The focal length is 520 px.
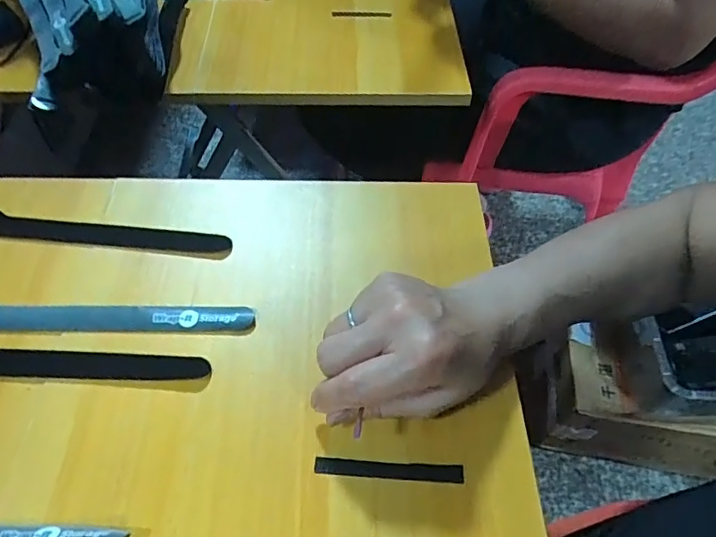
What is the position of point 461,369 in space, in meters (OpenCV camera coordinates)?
(0.056, 0.054, 0.284)

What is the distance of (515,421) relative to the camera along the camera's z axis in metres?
0.320

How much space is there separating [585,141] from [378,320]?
0.577 metres

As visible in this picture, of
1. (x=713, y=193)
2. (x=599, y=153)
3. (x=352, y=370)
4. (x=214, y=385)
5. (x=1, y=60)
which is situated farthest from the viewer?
(x=599, y=153)

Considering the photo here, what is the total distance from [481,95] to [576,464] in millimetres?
605

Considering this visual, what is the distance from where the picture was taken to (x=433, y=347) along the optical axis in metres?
0.266

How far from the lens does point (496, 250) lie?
3.695ft

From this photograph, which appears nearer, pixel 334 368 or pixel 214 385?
pixel 334 368

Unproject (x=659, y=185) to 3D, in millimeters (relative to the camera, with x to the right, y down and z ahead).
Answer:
(748, -207, 1323)

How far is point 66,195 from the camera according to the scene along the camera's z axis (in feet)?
1.319

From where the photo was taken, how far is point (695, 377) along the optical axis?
73.2cm

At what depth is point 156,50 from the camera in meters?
0.520

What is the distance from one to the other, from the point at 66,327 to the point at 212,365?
103 mm

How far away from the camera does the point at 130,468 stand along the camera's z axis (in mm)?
294

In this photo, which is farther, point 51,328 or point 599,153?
point 599,153

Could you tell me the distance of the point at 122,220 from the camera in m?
0.393

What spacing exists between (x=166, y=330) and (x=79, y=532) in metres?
0.124

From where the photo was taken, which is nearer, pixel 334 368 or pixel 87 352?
pixel 334 368

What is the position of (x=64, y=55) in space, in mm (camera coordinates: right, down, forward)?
(-269, -196, 474)

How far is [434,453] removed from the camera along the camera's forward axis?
1.009 feet

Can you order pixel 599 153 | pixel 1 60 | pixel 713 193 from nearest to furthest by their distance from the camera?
pixel 713 193 → pixel 1 60 → pixel 599 153

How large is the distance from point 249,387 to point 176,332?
2.54 inches

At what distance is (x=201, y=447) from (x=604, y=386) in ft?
2.151
